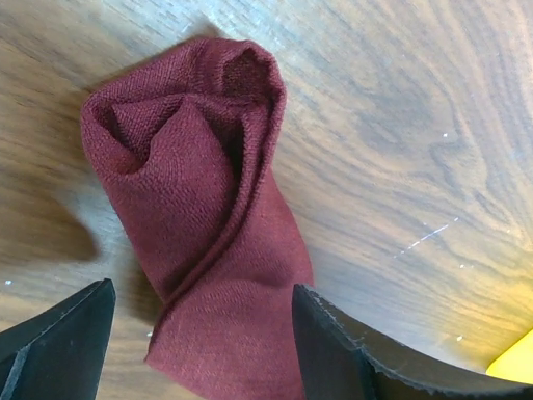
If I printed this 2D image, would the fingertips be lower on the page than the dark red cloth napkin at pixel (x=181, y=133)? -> yes
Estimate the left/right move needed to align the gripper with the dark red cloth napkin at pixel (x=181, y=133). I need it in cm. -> left by 0.5 centimeters
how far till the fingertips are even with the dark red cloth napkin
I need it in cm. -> 2.4 centimeters
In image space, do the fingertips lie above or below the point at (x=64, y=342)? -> above
